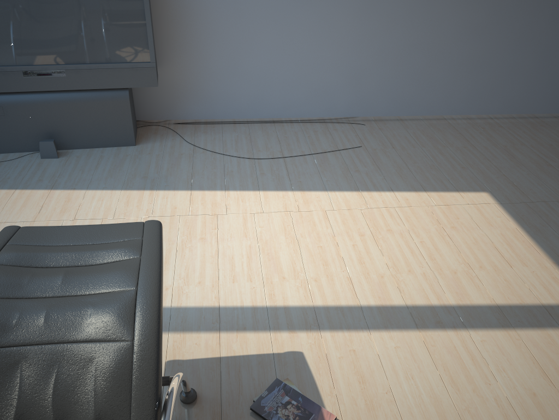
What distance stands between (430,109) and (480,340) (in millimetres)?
2972

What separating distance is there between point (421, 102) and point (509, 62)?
2.92 ft

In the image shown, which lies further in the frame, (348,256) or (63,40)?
(63,40)

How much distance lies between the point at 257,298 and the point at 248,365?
0.45m

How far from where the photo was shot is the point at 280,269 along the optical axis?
2.82 meters

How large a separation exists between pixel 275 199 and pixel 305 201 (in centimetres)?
22

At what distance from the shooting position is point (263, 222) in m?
3.24

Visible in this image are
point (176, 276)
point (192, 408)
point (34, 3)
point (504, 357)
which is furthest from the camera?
point (34, 3)

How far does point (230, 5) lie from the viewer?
4.09m

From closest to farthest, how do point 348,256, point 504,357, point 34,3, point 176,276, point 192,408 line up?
point 192,408, point 504,357, point 176,276, point 348,256, point 34,3

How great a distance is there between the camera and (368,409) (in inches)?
81.2

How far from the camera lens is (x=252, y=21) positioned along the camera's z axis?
418 centimetres

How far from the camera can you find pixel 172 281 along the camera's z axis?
2.71 m

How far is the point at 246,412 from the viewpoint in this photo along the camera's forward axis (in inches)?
80.1

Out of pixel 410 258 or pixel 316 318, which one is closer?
pixel 316 318

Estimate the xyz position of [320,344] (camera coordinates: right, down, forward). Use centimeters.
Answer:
(20, 65, 236)

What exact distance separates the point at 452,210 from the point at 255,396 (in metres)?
2.05

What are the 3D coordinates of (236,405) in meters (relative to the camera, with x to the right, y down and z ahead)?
(-0.18, 0.83, 2.06)

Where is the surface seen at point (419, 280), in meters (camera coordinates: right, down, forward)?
(0.81, 0.40, 2.78)

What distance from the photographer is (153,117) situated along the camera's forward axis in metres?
4.53

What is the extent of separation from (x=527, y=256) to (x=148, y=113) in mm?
3356

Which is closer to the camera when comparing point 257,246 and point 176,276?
point 176,276

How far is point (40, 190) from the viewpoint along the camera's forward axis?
11.5 feet
